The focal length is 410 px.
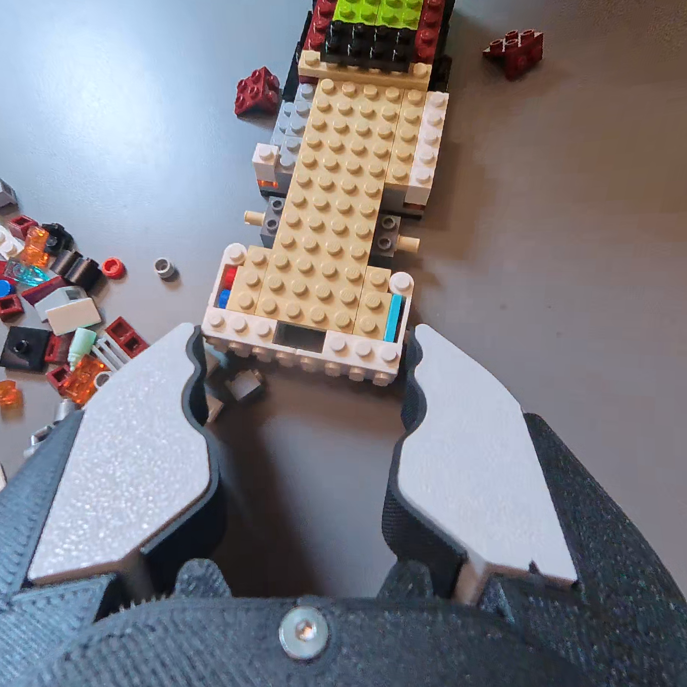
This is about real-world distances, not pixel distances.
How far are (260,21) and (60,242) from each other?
0.136 m

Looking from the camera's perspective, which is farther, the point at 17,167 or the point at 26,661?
the point at 17,167

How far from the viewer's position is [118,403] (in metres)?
0.086

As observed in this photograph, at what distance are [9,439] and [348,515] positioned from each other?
0.124m

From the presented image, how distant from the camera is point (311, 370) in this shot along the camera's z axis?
145 mm

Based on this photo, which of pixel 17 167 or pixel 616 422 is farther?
pixel 17 167

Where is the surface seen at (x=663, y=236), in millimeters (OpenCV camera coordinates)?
(115, -38, 162)

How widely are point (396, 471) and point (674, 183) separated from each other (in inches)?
6.63

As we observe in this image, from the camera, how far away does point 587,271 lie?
0.519 feet

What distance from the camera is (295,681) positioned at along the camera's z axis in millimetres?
44

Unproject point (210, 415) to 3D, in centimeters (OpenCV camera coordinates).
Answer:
(-4.7, 2.6, 13.6)

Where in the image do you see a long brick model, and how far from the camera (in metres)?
[346, 195], 0.143 metres

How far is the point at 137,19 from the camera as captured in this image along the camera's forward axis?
0.190m

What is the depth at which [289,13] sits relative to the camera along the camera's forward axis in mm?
191

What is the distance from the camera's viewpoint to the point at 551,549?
0.216 feet

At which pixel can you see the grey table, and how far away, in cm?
(32, 54), 18.4 cm

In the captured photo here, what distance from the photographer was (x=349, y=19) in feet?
0.523

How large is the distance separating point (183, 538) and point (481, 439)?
0.060m
